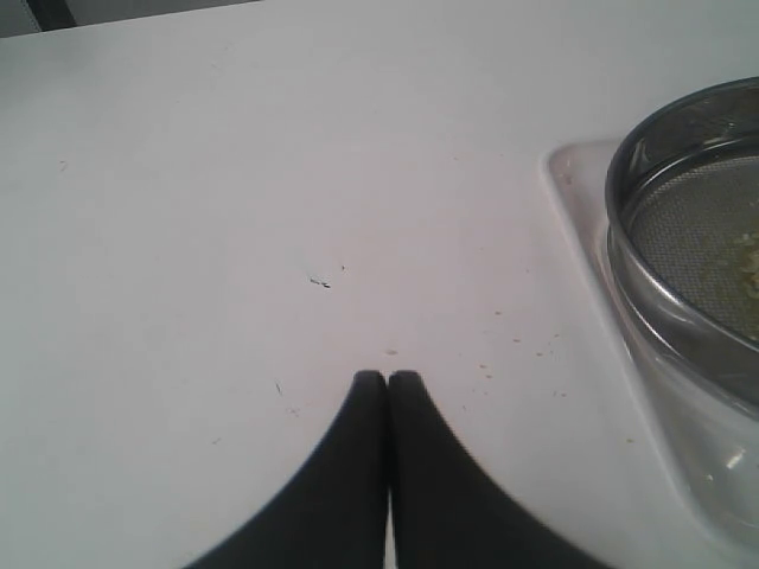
- how much left or right till im lined up with the sieve at 683,172
Answer in mm. Roughly is fine.
- 172mm to the right
- How far ahead of the fingertips, along the gripper's axis, is the sieve at 683,172? Answer in mm. Roughly is fine.
- 230mm
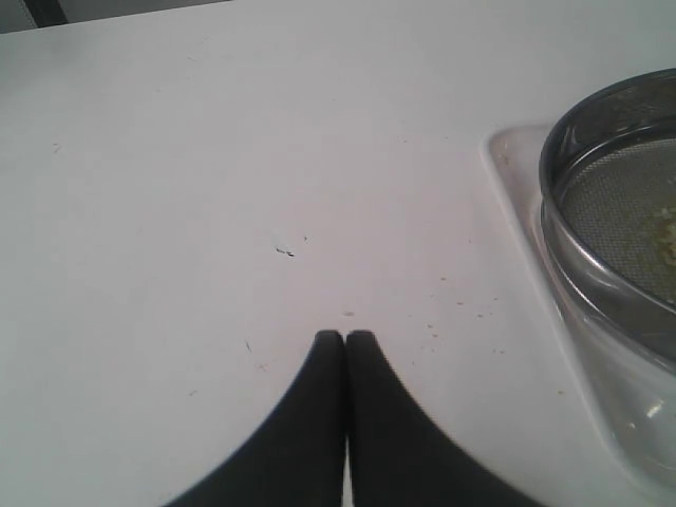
- how much left or right till im lined up with the sieve at 608,153
Answer in mm. Roughly is fine.
- 172mm to the right
- How far ahead of the fingertips, along the gripper's axis, is the sieve at 608,153? Answer in mm. Roughly is fine.
- 230mm
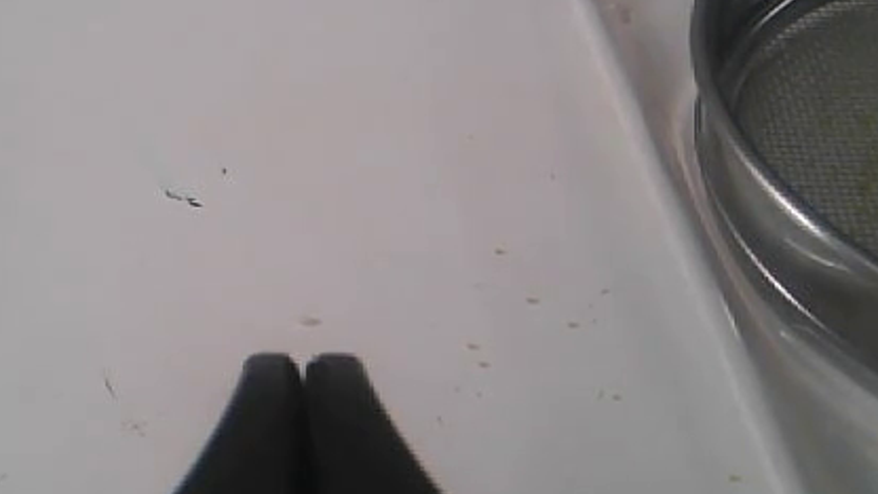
- how much left or right till im lined up with the sieve at 830,1
Answer in mm. Roughly is fine.
- 172mm to the right
- How far ahead of the fingertips, along the gripper's axis, is the sieve at 830,1? Answer in mm. Roughly is fine.
- 230mm
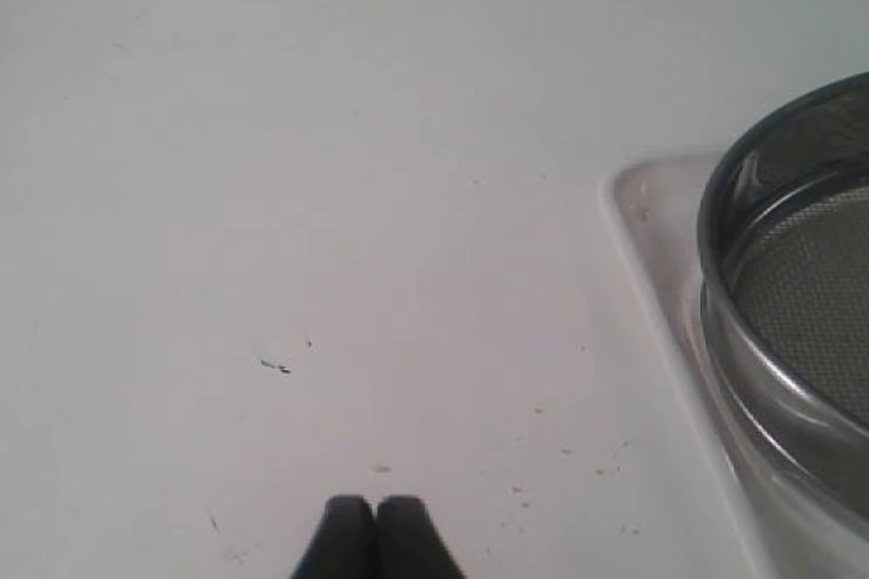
- how much left or right till im lined up with the sieve at 813,202
Answer in mm. Roughly is fine.
- 172mm to the right
- How far ahead of the fingertips, along the gripper's axis, is the sieve at 813,202? Answer in mm. Roughly is fine.
- 230mm
